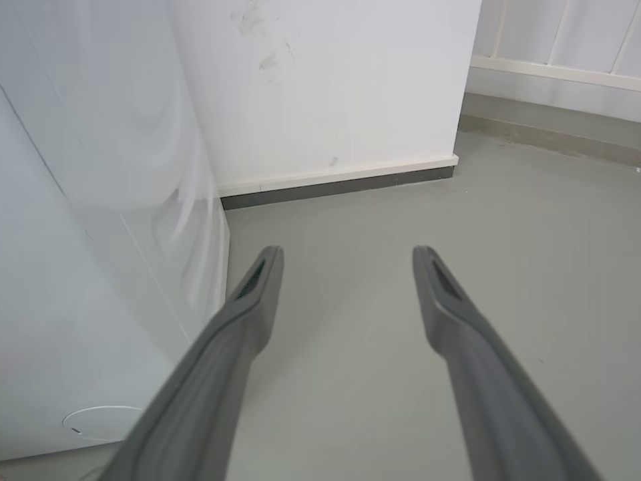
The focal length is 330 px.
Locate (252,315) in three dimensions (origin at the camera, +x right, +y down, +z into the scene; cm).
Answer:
(-1.8, 2.0, 8.9)

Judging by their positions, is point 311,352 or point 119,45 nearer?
point 119,45

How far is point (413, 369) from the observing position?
562mm

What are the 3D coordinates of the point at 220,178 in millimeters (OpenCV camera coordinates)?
(-270, -167, 908)

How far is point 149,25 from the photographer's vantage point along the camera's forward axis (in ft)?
1.580

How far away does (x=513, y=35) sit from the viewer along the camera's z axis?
1211mm

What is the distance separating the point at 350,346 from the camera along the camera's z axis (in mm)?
605

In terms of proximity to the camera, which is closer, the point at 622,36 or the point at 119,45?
the point at 119,45

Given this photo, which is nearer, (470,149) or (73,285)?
(73,285)

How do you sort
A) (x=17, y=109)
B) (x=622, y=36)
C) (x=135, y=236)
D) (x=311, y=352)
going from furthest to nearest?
(x=622, y=36)
(x=311, y=352)
(x=135, y=236)
(x=17, y=109)

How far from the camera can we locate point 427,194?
958 millimetres

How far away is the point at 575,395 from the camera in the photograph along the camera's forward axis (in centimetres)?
50.0

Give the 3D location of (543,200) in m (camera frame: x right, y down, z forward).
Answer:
(0.640, -0.117, 0.905)

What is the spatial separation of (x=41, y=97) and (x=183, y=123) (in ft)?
1.276

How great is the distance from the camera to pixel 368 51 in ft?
2.471

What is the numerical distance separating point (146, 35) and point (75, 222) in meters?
0.350

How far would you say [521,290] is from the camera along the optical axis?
0.670m

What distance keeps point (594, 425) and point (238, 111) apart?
920mm

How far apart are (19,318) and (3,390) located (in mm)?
133

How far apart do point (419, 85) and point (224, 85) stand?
474 mm

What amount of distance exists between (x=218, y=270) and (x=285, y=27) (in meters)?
0.534

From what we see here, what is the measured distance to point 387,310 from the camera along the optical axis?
2.162 ft

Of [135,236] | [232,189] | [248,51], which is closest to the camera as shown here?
[135,236]
